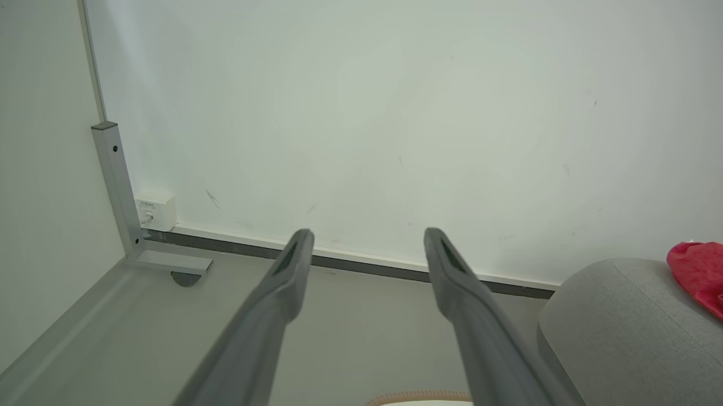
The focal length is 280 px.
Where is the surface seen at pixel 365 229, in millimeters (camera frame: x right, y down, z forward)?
(8, 41, 780)

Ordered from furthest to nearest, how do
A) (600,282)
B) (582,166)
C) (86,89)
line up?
(582,166) → (600,282) → (86,89)

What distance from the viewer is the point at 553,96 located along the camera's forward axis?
601 millimetres

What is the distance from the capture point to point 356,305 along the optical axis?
2.443 ft

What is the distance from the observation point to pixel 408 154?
2.200 feet

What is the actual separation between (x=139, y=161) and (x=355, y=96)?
56.7 cm

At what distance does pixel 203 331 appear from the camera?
59.2 cm

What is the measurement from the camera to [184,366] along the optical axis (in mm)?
522

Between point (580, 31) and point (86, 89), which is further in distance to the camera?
point (580, 31)

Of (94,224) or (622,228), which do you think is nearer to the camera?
(94,224)

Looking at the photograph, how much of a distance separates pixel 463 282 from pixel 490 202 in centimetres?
72.8

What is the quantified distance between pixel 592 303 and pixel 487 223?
30.3cm

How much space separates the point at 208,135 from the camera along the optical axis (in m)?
0.646

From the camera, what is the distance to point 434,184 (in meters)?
0.709

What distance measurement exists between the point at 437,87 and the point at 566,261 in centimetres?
67.7

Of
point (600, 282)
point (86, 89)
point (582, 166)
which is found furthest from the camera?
point (582, 166)

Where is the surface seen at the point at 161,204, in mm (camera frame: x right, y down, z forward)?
(-514, -26, 690)

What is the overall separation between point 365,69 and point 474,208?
0.448 meters

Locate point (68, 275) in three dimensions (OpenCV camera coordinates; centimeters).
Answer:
(-52.9, 10.9, 46.7)

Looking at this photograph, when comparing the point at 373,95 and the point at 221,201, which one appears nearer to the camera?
the point at 373,95

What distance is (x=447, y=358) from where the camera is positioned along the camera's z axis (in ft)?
2.144

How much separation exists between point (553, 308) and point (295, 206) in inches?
26.57

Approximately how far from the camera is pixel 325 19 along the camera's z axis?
53.4 centimetres
